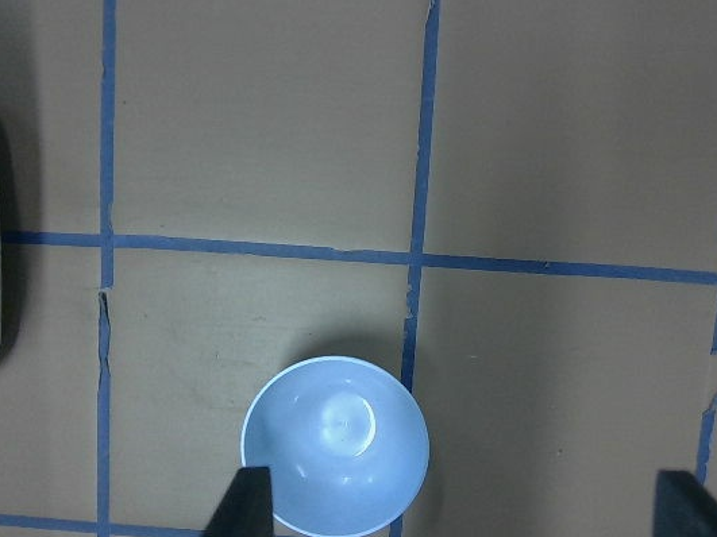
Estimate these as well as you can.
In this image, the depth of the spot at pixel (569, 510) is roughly 49.9cm.
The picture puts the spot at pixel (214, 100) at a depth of 48.7cm.
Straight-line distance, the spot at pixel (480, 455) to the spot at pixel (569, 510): 8.6cm.
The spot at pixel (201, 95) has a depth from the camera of 48.7cm.
